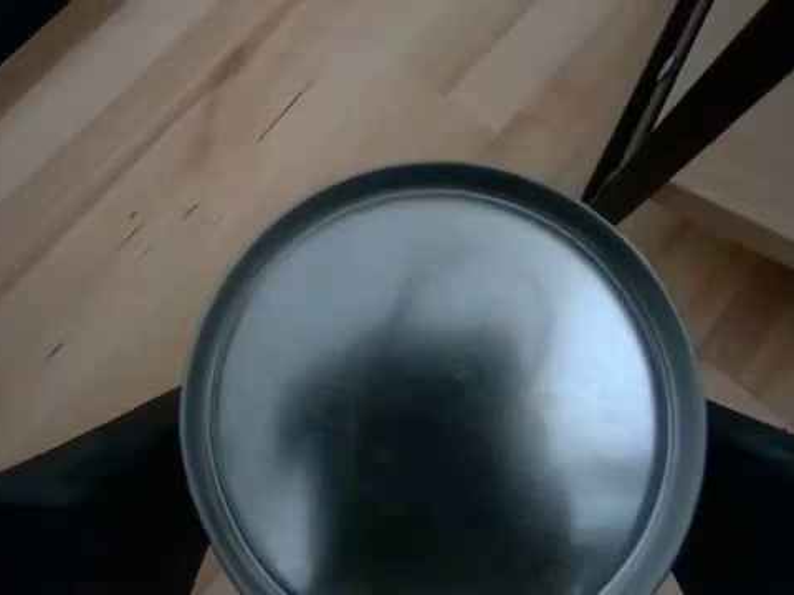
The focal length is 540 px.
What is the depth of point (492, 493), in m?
0.072
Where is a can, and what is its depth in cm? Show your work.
Position in the image: (445, 389)
Opposite edges: (184, 380), (693, 380)
Span in the image = 693 - 184 = 509 px
Physical span: about 7.1 cm
Depth = focal length * physical span / span in the image = 540 * 7.1 / 509 = 7.5 cm
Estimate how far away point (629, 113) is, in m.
0.182
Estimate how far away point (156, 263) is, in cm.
17.6
